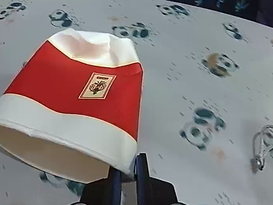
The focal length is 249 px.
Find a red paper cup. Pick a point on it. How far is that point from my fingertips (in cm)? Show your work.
Where the fingertips would meet: at (127, 161), depth ≈ 13.1 cm
Red paper cup: at (73, 103), depth ≈ 11.5 cm
Forward = object depth − fingertip depth = 11.5 − 13.1 = -1.6 cm
Right of the fingertips ≈ -2.6 cm
Down from the fingertips ≈ -3.2 cm
Straight-line distance = √(forward² + right² + down²) = √((-1.6)² + (-2.6)² + (-3.2)²) = 4.4 cm
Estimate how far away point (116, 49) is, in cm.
15.1
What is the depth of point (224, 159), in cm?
15.8
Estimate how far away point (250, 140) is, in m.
0.169
